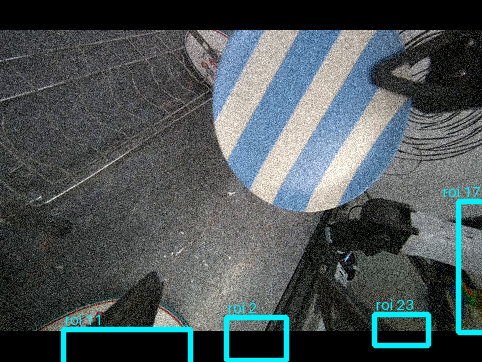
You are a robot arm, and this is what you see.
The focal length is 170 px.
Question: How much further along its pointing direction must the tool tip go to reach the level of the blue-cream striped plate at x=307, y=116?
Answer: Around 12.1 cm

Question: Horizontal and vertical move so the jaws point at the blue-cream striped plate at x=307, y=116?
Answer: 7.3 cm to the right, 6.7 cm up

